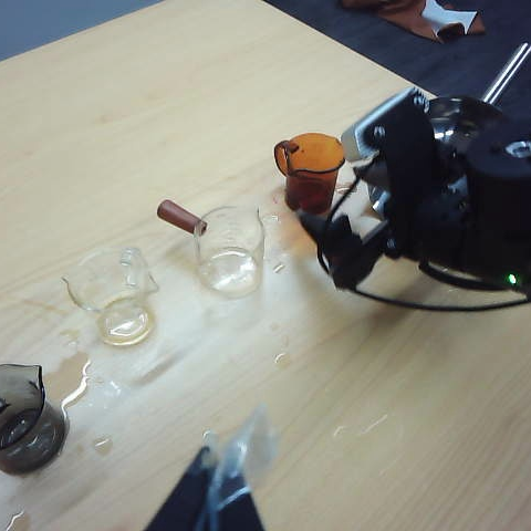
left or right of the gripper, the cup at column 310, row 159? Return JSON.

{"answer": "right"}

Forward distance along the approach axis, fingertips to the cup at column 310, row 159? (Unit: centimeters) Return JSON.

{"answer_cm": 40.4}

